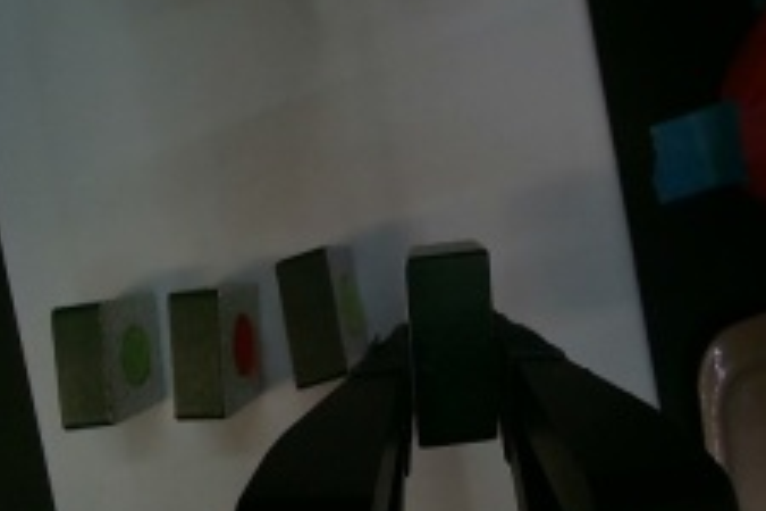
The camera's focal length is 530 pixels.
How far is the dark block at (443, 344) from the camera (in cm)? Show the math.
Actual span ≈ 1.8 cm
Edge pixels: (414, 346), (492, 341)
Span in the image = √((492 - 414)² + (346 - 341)²) = 78 px
Depth = focal length × actual span / span in the image = 530 × 1.8 / 78 = 12.2 cm
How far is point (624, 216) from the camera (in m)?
0.213
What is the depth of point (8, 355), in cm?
24.5
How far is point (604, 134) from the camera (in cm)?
21.3
